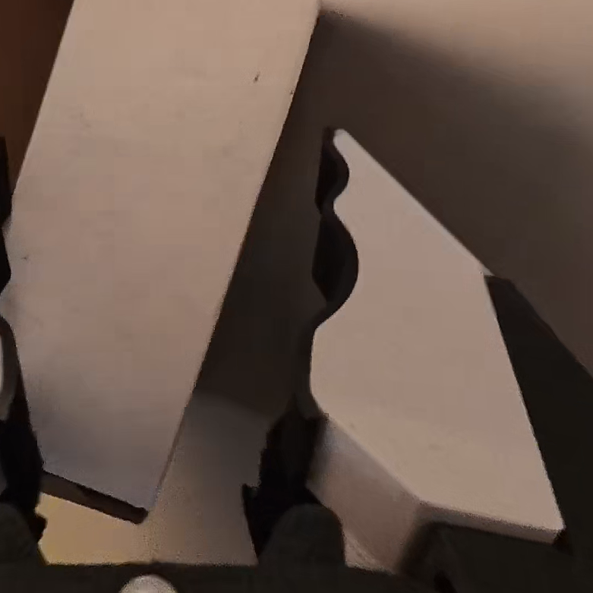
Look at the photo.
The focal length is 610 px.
between the mailer box at (x=188, y=91) and point (x=474, y=325) which is further from camera
The mailer box at (x=188, y=91).
Which one's further back, point (x=27, y=175) or point (x=34, y=575)?
Point (x=27, y=175).
Quick one: depth of point (x=375, y=193)? No need to be exact.
About 0.11 metres.
Tell me the distance between the camera and point (x=46, y=197). No need to be exact.
About 0.12 metres.
